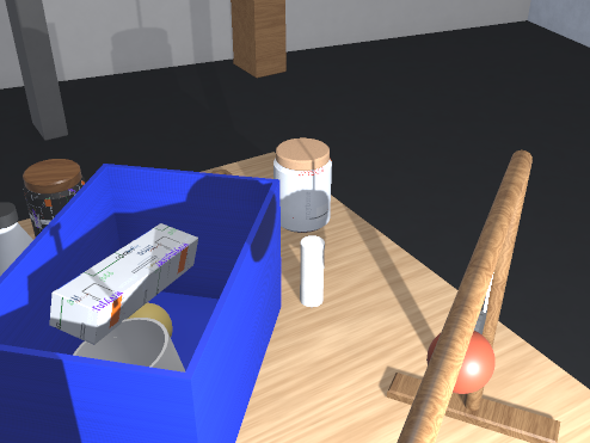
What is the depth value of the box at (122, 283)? 24.2 in
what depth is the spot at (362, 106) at 114.5 in
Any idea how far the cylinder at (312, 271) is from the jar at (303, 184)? 6.3 in
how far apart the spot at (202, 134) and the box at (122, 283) 83.4 in
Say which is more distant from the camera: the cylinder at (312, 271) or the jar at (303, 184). The jar
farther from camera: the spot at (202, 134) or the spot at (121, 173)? The spot at (202, 134)
